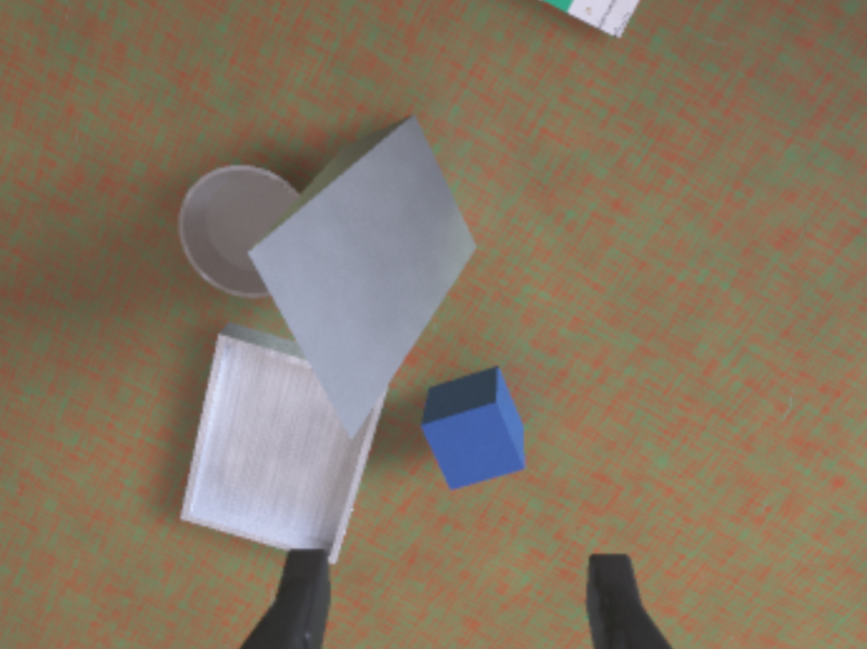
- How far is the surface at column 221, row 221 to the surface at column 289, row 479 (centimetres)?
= 15
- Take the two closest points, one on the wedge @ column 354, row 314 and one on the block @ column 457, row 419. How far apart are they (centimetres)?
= 6
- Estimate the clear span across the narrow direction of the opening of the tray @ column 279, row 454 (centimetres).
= 8
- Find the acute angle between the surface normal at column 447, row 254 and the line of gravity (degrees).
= 77
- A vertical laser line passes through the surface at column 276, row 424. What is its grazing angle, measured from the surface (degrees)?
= 90
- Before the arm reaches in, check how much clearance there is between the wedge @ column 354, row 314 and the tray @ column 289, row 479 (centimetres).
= 5
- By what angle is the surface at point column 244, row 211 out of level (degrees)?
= 0
